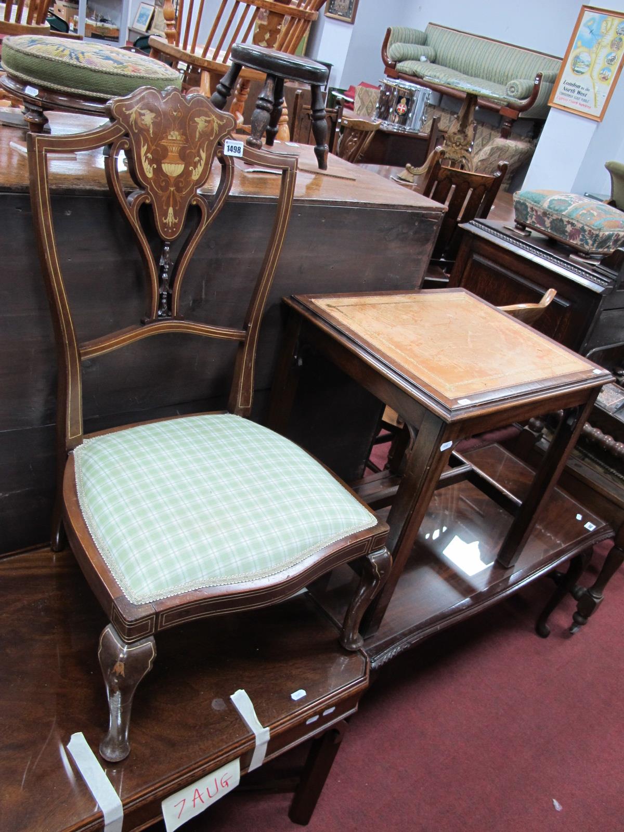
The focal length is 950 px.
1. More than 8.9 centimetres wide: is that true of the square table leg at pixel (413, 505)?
no
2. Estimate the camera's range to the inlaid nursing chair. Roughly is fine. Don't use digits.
one hundred twenty-six centimetres
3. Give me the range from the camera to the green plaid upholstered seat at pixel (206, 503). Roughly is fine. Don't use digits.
one hundred twenty centimetres
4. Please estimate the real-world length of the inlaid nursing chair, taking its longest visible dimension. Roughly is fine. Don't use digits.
eighty-six centimetres
